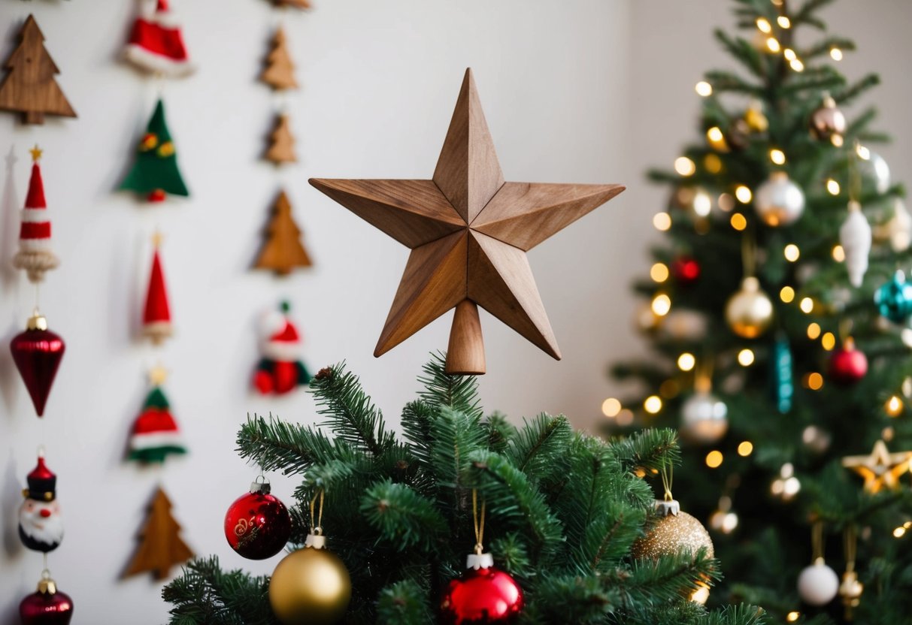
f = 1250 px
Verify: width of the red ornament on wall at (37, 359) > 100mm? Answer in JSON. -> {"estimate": false}
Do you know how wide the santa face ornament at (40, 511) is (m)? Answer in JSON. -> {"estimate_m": 0.038}
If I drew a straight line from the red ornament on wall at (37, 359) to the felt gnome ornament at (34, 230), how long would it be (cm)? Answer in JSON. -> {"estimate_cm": 12.4}
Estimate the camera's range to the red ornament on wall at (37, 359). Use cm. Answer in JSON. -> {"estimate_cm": 118.1}
